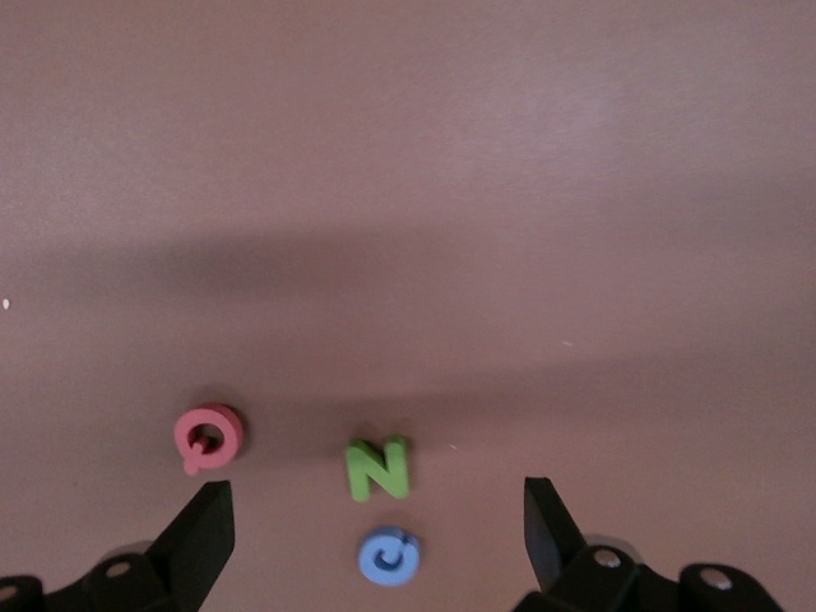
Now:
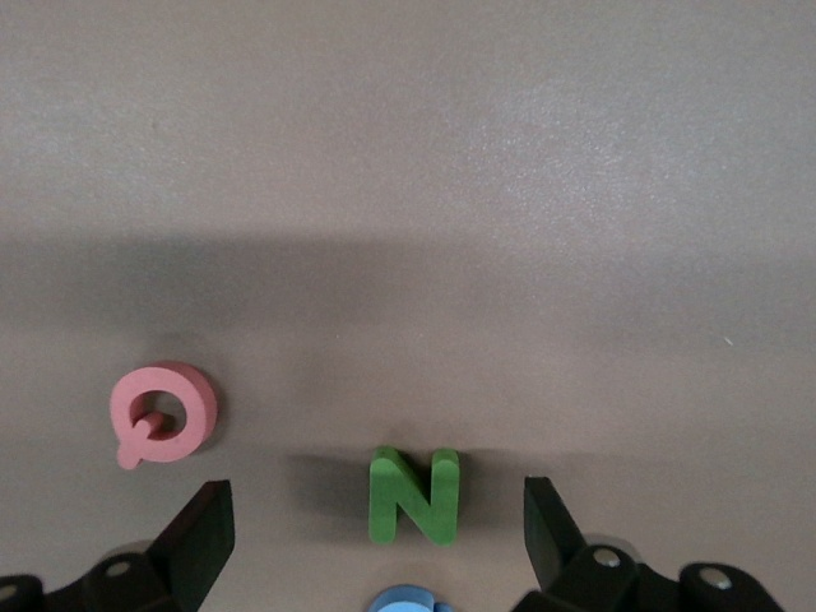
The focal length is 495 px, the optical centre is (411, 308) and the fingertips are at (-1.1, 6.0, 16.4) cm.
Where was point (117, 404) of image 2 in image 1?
[179, 434]
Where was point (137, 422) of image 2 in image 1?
[193, 444]
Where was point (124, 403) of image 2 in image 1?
[183, 433]
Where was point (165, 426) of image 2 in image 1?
[211, 444]
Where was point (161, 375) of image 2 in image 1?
[205, 414]
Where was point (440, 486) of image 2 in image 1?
[393, 460]
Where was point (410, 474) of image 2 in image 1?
[373, 454]
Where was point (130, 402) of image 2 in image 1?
[187, 432]
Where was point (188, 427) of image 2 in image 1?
[225, 444]
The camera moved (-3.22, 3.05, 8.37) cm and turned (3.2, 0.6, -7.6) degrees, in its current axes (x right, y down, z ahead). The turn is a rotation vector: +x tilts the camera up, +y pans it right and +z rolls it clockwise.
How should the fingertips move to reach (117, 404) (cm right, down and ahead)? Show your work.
Match in image 1: (179, 434)
Lens distortion: small
Without the rotation = (179, 434) rotated by (-3.2, -0.6, 7.6) degrees = (152, 432)
Disparity in x = 152 - 117 = 35 px
Pixels from centre = 152 - 411 = -259 px
Depth = (focal length * move right - pixels from centre * move ahead) / disparity = (495 * (-3.22) - (-259) * 8.37) / 35 = (-1593.9 - (-2167.83)) / 35 = 573.93 / 35 = 16.4 cm
Right of the camera = (x - centre x) * depth / focal length = (117 - 411) * 16.4 / 495 = -9.7 cm
Down from the camera = (y - centre y) * depth / focal length = (404 - 308) * 16.4 / 495 = 3.2 cm
From the fingertips = (right, down, depth) - fingertips = (-9.7, 3.2, 16.4) - (-1.1, 6.0, 16.4) = (-8.6, -2.8, 0.0) cm
Is that point where the fingertips would close? no
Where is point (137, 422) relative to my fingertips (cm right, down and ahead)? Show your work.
Match in image 1: (193, 444)
Lens distortion: small
Without the rotation = (193, 444) rotated by (-3.2, -0.6, 7.6) degrees = (165, 444)
Disparity in x = 165 - 137 = 28 px
Pixels from centre = 165 - 411 = -246 px
Depth = (focal length * move right - pixels from centre * move ahead) / disparity = (495 * (-3.22) - (-246) * 8.37) / 28 = (-1593.9 - (-2059.02)) / 28 = 465.12 / 28 = 16.6 cm
Right of the camera = (x - centre x) * depth / focal length = (137 - 411) * 16.6 / 495 = -9.2 cm
Down from the camera = (y - centre y) * depth / focal length = (422 - 308) * 16.6 / 495 = 3.8 cm
From the fingertips = (right, down, depth) - fingertips = (-9.2, 3.8, 16.6) - (-1.1, 6.0, 16.4) = (-8.1, -2.2, 0.2) cm
Is that point where the fingertips would close? no
